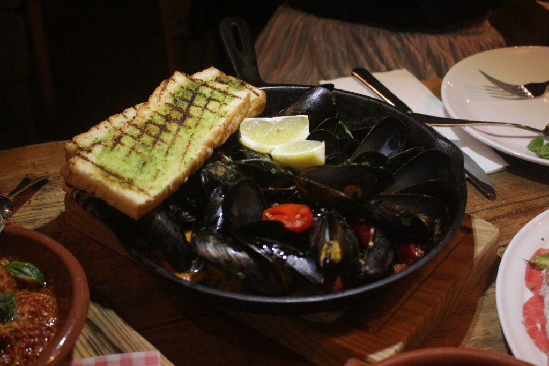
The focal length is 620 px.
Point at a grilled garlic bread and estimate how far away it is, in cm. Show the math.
Location: (131, 111)
Edges: (65, 146), (264, 91)
Apparent span = √((264 − 65)² + (146 − 91)²) = 206 px
Actual span ≈ 14.7 cm
Depth = focal length × actual span / apparent span = 620 × 14.7 / 206 = 44.2 cm
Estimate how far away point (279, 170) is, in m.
0.383
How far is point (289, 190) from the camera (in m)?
0.375
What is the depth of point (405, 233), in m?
0.354
